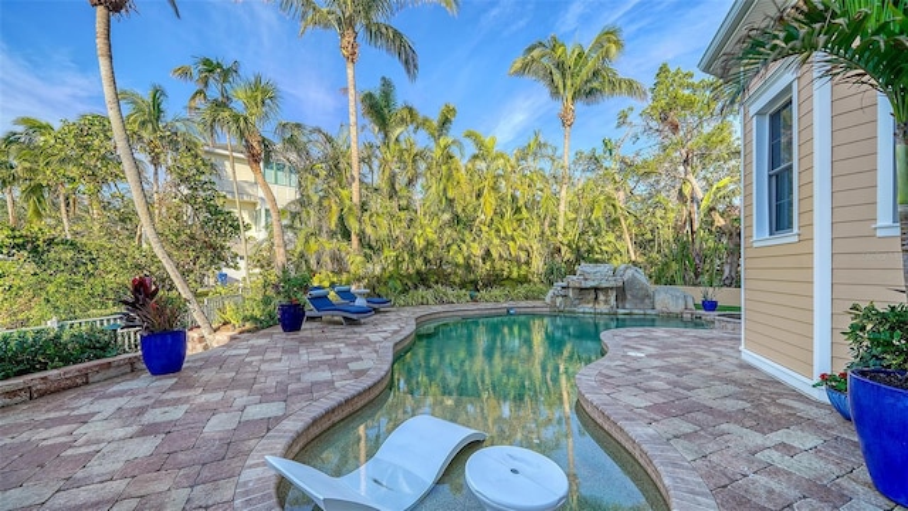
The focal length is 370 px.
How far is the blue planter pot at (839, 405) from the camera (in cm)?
333.0
